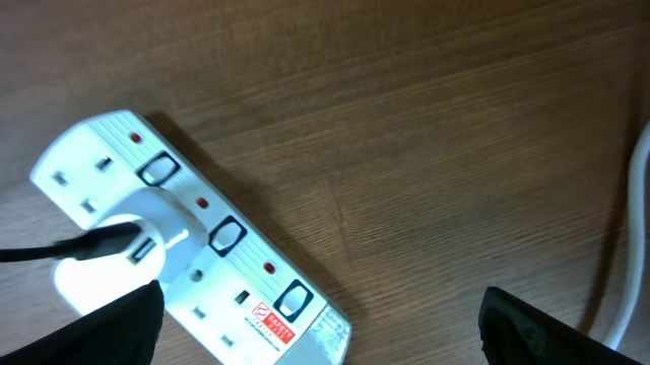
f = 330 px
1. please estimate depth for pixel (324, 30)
About 220 millimeters.
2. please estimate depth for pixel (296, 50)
About 219 millimeters.
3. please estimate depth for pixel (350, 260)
About 215 millimeters.
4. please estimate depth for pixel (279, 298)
About 188 millimeters.
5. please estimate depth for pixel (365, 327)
About 213 millimeters.
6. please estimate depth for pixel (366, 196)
About 217 millimeters.
